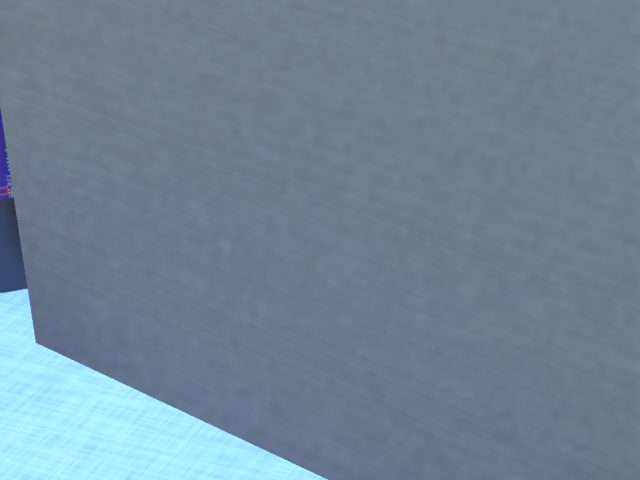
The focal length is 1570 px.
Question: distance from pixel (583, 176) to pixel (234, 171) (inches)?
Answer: Around 4.9 inches.

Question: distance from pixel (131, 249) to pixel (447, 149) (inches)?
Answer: Around 5.8 inches.

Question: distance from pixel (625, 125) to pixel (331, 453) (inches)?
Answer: Around 6.6 inches.

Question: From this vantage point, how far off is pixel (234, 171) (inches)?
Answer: Around 18.4 inches.

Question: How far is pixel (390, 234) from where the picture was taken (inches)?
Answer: Around 17.1 inches.

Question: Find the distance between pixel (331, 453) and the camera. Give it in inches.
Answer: Around 19.3 inches.

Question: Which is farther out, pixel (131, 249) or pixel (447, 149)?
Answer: Pixel (131, 249).

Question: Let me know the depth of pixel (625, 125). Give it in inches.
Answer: Around 14.5 inches.

